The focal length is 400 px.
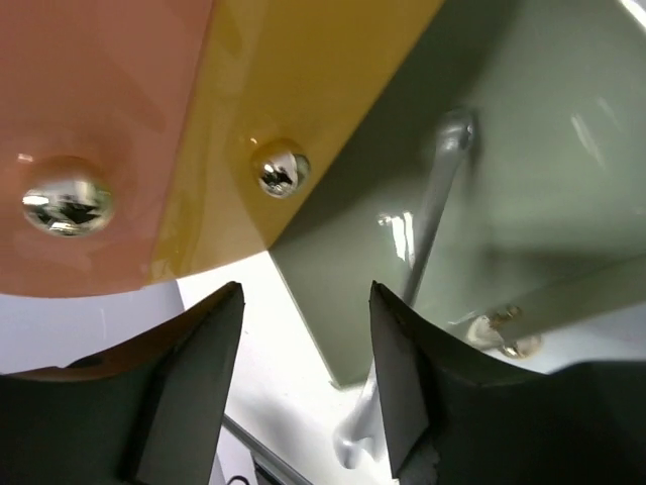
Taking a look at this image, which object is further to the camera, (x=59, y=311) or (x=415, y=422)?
(x=59, y=311)

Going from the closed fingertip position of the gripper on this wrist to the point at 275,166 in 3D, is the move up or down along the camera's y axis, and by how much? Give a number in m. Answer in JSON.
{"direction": "up", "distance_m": 0.048}

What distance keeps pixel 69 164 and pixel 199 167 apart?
43 millimetres

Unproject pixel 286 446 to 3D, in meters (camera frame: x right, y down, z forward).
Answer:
(-0.054, 0.287, 0.572)

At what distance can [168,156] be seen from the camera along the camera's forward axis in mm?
130

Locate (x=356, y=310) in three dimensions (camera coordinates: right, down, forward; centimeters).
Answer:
(2.2, 4.1, 26.0)

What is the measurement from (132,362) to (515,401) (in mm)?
66

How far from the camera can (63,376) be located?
6.3 cm

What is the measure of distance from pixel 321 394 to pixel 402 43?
396 millimetres

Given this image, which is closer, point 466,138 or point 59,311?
point 466,138

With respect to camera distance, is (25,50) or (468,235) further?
(468,235)

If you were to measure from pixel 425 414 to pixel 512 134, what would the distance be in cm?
19.0

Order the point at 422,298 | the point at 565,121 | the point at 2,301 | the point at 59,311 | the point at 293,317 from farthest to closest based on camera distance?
the point at 59,311
the point at 2,301
the point at 293,317
the point at 422,298
the point at 565,121

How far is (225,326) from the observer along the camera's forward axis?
0.409 ft

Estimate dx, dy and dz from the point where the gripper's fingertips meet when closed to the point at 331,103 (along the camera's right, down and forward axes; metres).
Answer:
(0.009, -0.072, 0.001)

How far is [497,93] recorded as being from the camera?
0.709 ft

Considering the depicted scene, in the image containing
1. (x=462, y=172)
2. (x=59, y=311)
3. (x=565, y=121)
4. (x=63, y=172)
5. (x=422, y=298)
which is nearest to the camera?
(x=63, y=172)

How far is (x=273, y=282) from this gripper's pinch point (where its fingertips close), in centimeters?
32.1

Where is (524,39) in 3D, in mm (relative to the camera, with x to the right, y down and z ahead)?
(102, -106, 199)

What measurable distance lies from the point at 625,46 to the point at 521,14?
1.98 inches

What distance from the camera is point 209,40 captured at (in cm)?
10.0

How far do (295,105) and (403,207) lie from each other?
0.479ft

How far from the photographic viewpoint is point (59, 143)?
0.105 m

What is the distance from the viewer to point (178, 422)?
8.5 centimetres

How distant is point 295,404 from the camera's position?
0.512 meters

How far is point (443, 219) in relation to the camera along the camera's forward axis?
0.265 meters

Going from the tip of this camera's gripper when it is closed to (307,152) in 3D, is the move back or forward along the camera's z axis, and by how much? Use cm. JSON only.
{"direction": "forward", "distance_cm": 2.2}
